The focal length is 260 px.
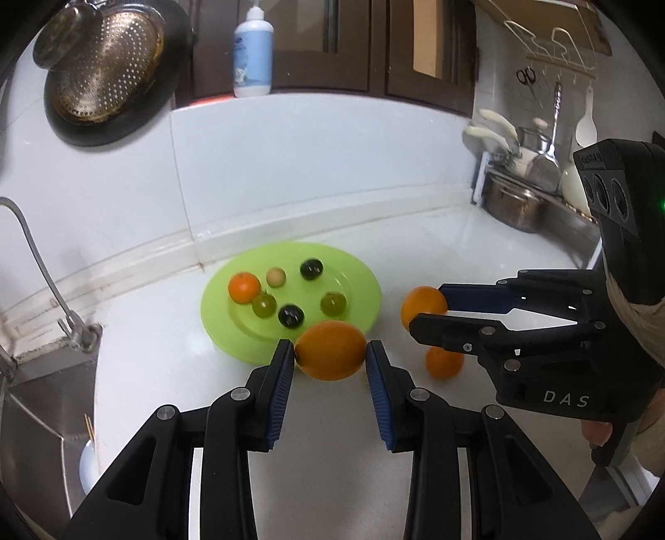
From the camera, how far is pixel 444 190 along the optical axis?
1.877ft

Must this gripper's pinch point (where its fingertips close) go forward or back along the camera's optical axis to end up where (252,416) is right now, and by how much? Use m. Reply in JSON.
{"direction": "back", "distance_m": 0.059}

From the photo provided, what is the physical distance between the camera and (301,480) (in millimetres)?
156

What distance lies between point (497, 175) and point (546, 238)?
0.236 meters

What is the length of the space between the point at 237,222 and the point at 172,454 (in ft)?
1.252

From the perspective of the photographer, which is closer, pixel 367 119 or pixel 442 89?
pixel 367 119

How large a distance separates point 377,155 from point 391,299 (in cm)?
28.8

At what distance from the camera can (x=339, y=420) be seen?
20.1 cm

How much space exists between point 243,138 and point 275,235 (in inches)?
6.77

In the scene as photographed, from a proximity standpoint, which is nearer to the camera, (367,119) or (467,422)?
(467,422)

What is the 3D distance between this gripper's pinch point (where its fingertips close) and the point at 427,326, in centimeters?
5.6

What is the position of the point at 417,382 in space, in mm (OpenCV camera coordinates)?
(87, 101, 230)

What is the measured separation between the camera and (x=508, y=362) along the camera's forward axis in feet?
0.270

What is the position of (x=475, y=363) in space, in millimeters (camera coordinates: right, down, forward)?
(165, 93, 243)

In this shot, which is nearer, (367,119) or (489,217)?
(367,119)

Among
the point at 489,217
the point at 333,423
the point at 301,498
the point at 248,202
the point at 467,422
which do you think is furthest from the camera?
the point at 489,217

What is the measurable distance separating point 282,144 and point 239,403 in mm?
375

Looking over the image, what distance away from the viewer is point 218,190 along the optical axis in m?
0.342

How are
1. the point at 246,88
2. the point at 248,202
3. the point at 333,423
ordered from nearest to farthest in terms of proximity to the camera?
the point at 333,423 → the point at 246,88 → the point at 248,202

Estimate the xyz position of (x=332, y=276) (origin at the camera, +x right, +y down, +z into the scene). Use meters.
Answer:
(0.004, -0.007, 0.349)

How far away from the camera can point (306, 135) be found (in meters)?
0.356

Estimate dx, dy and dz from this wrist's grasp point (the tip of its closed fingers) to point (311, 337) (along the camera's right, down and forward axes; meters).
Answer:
(-0.008, -0.008, -0.013)

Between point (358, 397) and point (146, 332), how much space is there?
0.888 feet

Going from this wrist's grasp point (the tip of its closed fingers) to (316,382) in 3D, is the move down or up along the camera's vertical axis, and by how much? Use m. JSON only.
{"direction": "down", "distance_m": 0.062}

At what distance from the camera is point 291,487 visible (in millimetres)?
150

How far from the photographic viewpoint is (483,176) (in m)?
0.573

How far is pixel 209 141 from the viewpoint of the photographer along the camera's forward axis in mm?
291
